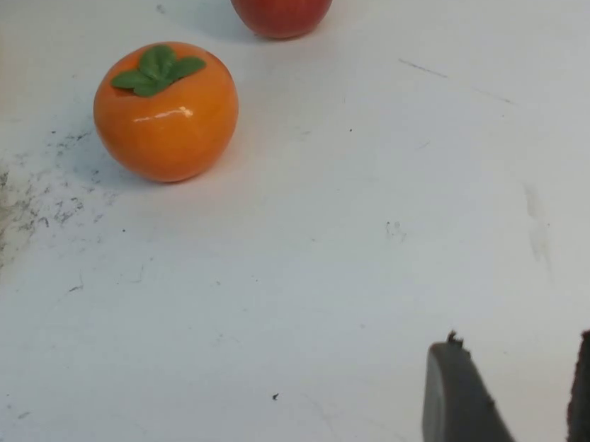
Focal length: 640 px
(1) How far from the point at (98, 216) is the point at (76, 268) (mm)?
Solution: Roughly 42 mm.
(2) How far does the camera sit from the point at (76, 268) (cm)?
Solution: 34.5 cm from the camera.
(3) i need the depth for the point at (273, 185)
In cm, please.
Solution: 37.3 cm.
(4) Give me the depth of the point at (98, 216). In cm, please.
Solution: About 37.6 cm from the camera.
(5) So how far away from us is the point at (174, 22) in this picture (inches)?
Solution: Close to 22.1 in.
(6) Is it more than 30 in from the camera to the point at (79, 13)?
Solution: No.
